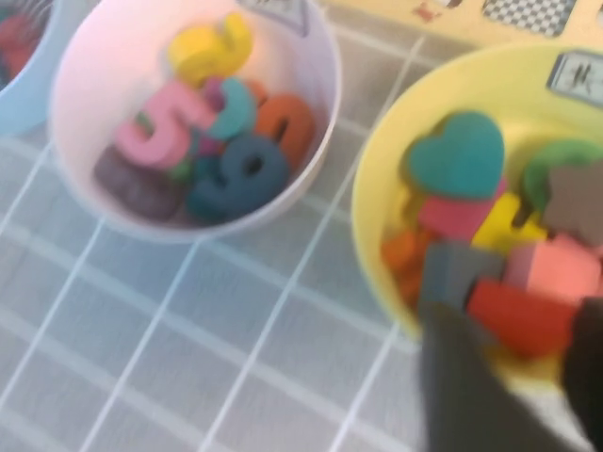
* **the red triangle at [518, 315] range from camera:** 7 inches.
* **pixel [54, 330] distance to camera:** 11 inches.
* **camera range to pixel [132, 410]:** 10 inches.
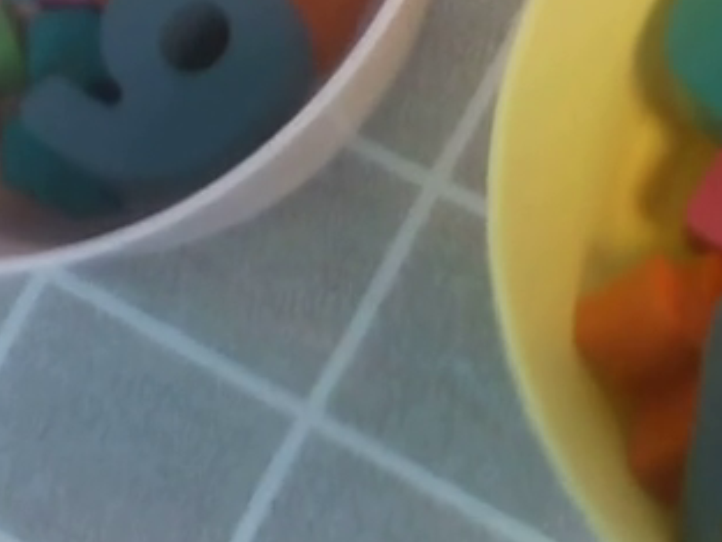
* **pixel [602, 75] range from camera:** 7 inches.
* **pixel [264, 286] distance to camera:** 9 inches.
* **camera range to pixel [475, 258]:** 8 inches.
